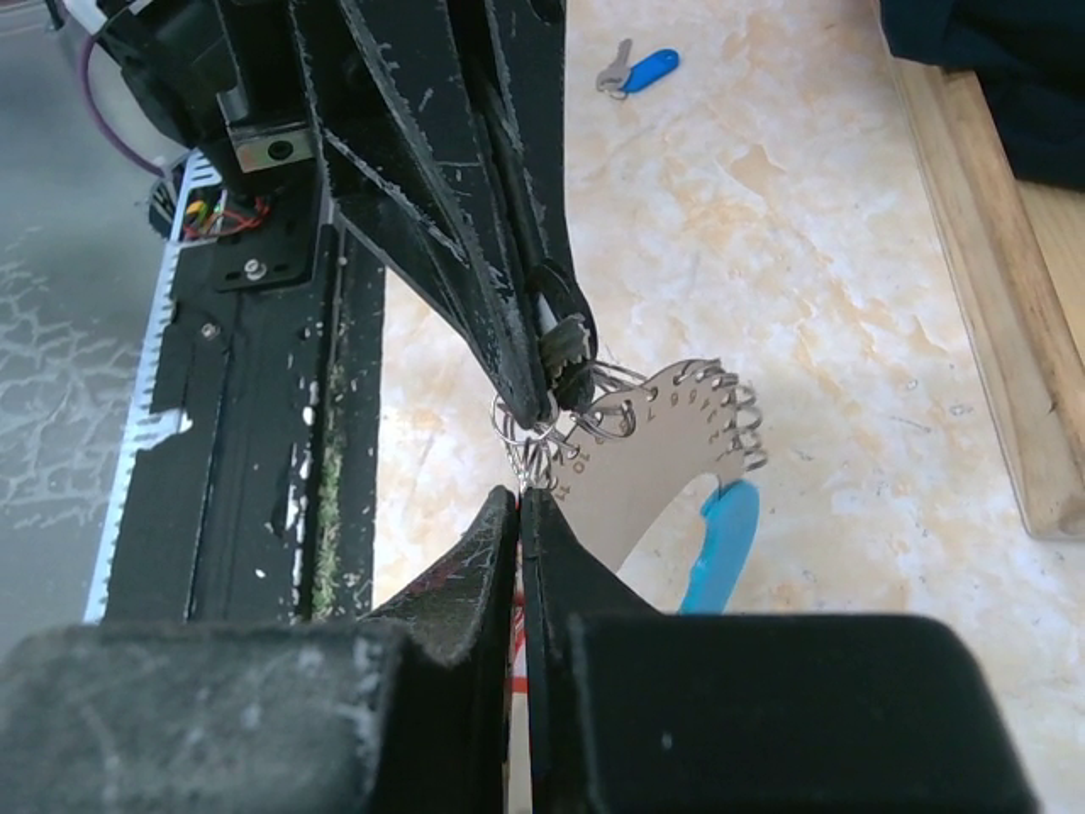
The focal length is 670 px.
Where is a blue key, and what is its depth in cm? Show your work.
Pixel: (665, 60)
Opposite edges: (621, 87), (678, 53)
Apparent size = √((678 − 621)² + (87 − 53)²) = 66 px
Actual size ≈ 4.7 cm
Distance = focal length × actual size / apparent size = 670 × 4.7 / 66 = 47.7 cm
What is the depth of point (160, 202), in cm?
50.0
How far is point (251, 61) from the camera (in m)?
0.147
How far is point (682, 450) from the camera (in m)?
0.181
